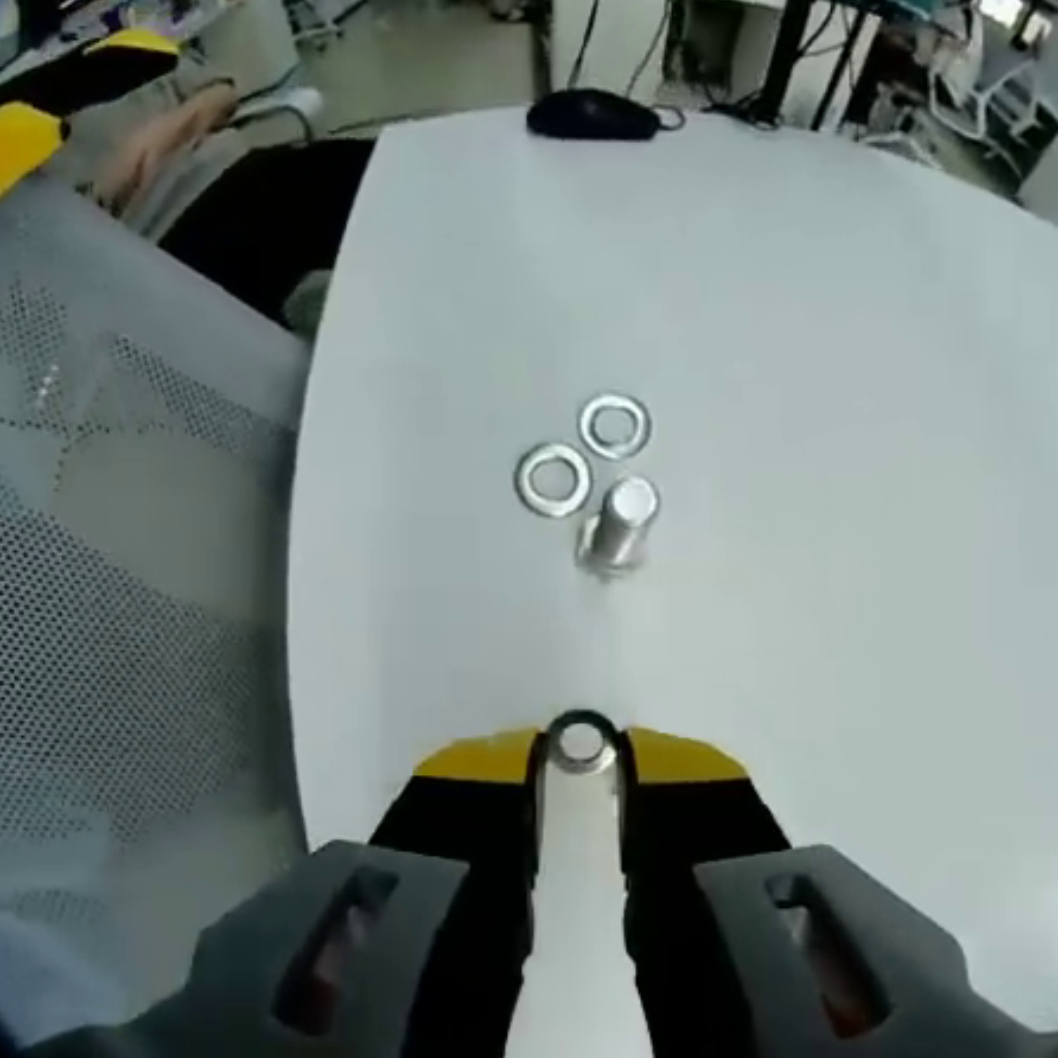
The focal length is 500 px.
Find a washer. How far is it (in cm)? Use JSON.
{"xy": [556, 451], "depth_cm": 24.7}
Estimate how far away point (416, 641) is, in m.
0.220
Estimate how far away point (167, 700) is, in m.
0.184
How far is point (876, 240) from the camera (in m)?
0.312
